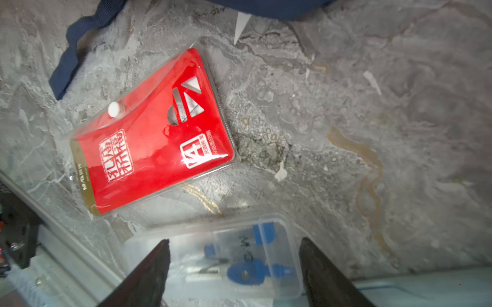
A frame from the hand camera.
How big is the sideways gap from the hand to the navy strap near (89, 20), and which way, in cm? Left 13.0 cm.
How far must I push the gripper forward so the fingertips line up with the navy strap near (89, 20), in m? 0.132 m.
